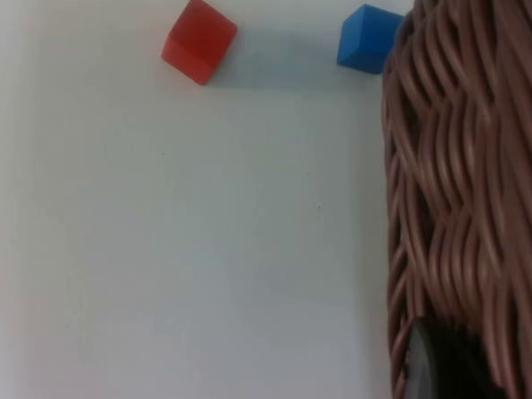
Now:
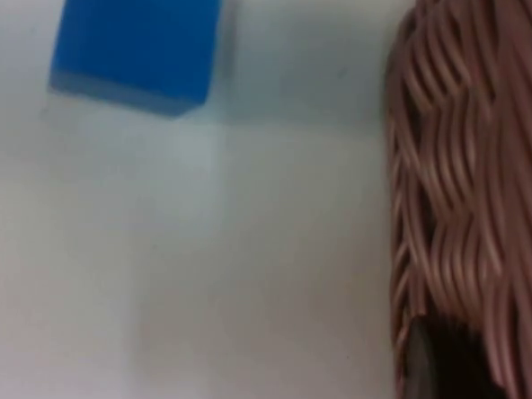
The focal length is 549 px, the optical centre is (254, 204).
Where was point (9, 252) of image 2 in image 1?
[322, 129]
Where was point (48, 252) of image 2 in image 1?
[334, 130]
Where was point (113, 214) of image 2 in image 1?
[353, 118]
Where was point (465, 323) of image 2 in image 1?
on the gripper
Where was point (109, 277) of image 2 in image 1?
[353, 140]
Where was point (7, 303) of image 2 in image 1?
[323, 146]
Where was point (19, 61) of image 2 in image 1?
[319, 64]
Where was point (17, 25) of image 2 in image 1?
[318, 52]
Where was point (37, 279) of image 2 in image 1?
[331, 139]
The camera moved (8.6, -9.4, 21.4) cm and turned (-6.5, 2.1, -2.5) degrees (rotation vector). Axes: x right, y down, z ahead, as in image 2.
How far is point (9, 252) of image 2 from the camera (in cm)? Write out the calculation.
In image 1: (322, 129)
Lens distortion: small
Without the rotation = (322, 129) rotated by (6.5, -2.1, 2.5) degrees = (308, 67)
Parallax in x = 308 - 9 = 299 px
Pixels from centre = 308 - 254 = 54 px
Depth = (focal length * move right - pixels from centre * move ahead) / parallax = (549 * 8.6 - 54 * 21.4) / 299 = (4721.4 - 1155.6) / 299 = 3565.8 / 299 = 11.9 cm
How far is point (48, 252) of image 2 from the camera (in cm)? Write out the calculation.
In image 1: (334, 130)
Lens distortion: small
Without the rotation = (334, 130) rotated by (6.5, -2.1, 2.5) degrees = (320, 69)
Parallax in x = 320 - 48 = 272 px
Pixels from centre = 320 - 254 = 66 px
Depth = (focal length * move right - pixels from centre * move ahead) / parallax = (549 * 8.6 - 66 * 21.4) / 272 = (4721.4 - 1412.4) / 272 = 3309 / 272 = 12.2 cm
